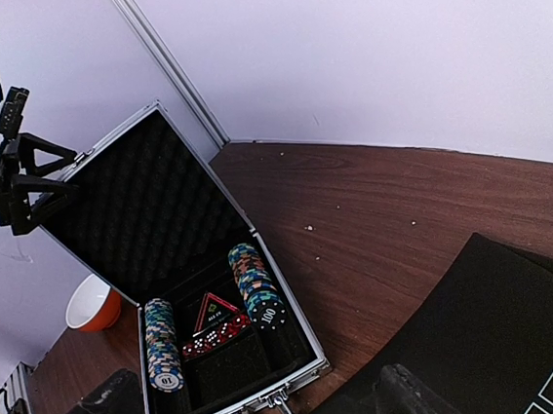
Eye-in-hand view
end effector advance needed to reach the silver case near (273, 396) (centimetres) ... 11.7
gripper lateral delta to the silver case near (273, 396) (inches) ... right: 0.6
